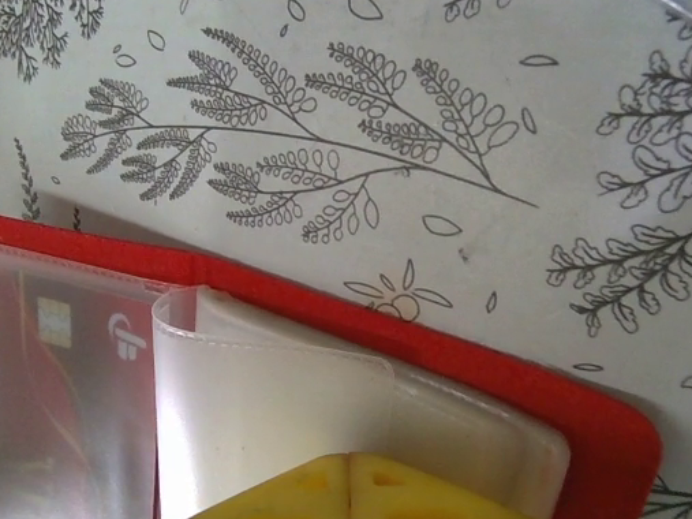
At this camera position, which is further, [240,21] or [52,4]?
[52,4]

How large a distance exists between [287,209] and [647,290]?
61 mm

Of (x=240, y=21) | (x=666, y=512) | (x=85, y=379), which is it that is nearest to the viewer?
(x=666, y=512)

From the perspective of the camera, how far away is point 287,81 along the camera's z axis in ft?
0.313

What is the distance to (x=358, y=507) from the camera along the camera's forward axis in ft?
0.229

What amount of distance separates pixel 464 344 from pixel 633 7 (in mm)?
52

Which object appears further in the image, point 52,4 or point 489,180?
point 52,4

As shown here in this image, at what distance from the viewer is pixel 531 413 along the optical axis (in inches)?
3.20

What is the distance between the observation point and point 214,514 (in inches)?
2.72

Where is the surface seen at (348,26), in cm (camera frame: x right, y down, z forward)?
(0.0, -3.8, 8.8)

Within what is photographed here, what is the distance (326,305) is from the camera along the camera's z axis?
9.7 centimetres

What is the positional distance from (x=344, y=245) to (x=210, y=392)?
39 millimetres

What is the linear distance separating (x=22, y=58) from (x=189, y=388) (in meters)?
0.094

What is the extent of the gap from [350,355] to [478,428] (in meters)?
0.024

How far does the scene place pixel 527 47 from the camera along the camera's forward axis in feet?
0.247

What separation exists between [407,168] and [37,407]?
0.105 metres

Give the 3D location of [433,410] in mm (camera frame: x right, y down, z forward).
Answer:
(14, 24, 85)

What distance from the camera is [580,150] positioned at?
0.074m

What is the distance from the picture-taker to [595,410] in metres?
0.077

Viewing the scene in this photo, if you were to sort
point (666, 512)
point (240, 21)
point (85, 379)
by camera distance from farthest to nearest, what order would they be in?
point (85, 379)
point (240, 21)
point (666, 512)

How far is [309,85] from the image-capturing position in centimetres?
9.3

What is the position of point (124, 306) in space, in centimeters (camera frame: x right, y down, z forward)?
(-4.6, 1.0, 11.1)
